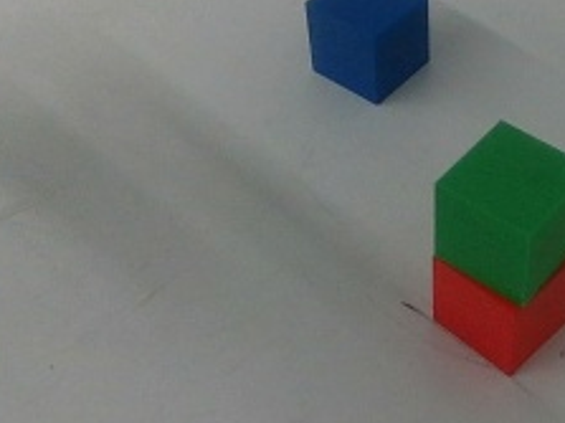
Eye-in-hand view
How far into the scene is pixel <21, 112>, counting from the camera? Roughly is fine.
about 683 millimeters
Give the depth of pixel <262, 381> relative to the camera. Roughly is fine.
about 545 millimeters
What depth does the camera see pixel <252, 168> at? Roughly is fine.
about 638 millimeters
